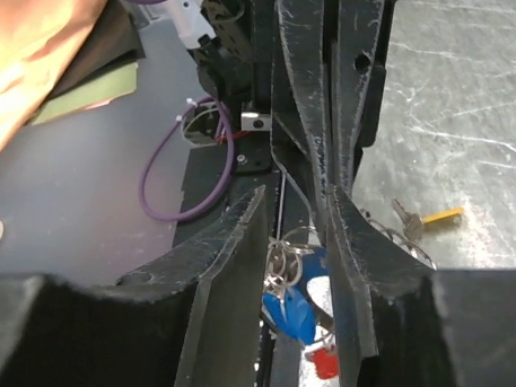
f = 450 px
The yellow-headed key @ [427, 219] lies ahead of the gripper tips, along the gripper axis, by 14.0cm.
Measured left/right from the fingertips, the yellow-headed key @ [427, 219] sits 12.0cm right.
